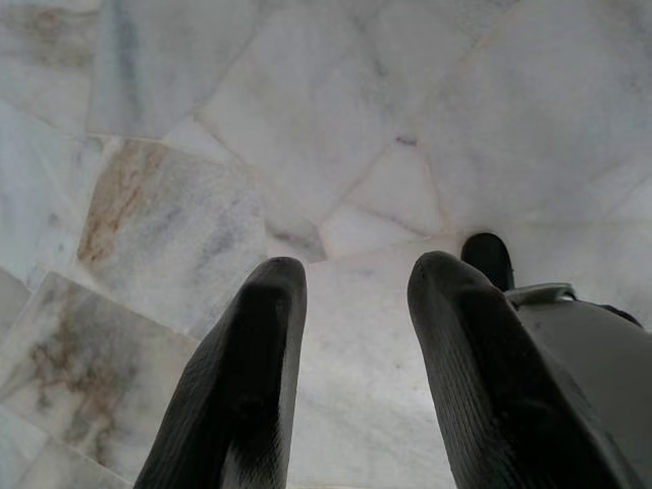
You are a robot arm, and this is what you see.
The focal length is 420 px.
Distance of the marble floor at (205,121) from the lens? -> 752 millimeters.
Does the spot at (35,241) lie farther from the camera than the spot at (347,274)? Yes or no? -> Yes.
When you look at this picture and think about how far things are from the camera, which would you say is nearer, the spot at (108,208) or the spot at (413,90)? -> The spot at (413,90).
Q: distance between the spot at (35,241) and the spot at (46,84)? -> 334 millimeters.
